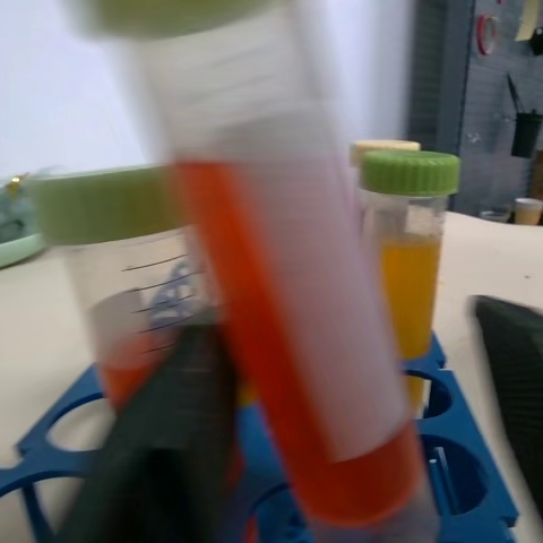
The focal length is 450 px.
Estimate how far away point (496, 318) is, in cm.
8.7
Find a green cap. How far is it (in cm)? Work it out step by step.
Location: (391, 172)
Endpoints: (361, 173), (458, 173)
Size in the image = 458 - 361 = 97 px
Actual size ≈ 3.3 cm
Distance = focal length * actual size / size in the image = 450 * 3.3 / 97 = 15.3 cm
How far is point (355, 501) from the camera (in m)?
0.086
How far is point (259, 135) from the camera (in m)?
0.068
